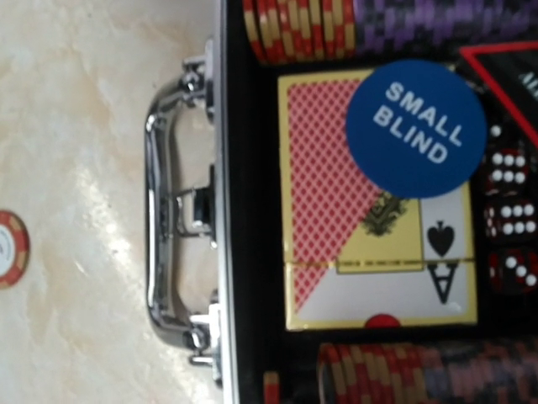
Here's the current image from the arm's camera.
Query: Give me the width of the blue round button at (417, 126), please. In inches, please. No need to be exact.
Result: Maybe 2 inches.
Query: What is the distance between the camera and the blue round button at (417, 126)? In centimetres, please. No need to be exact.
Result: About 14 centimetres.
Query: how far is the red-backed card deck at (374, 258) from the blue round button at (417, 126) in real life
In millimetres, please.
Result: approx 46 millimetres
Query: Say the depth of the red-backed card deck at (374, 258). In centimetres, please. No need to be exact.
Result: Approximately 14 centimetres.
